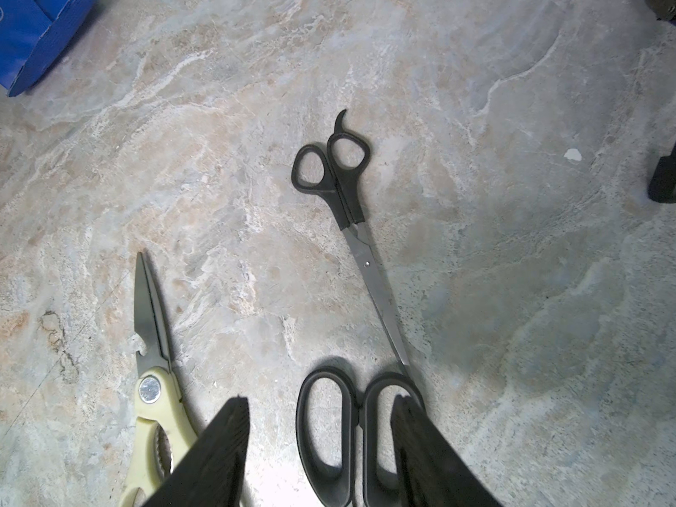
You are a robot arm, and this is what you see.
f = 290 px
[request] The long black scissors seen at (363, 438): still ahead of the fingertips after they advance 0.73in in the direction they face?
a) Yes
b) No
[reply] a)
[request] I need to point straight at the long black scissors seen at (363, 438). How much left/right, how much up/down?
a) 1.0in to the left / 2.6in down
b) 1.0in to the right / 2.6in up
c) 1.0in to the right / 2.6in down
d) 1.0in to the left / 2.6in up
[reply] c)
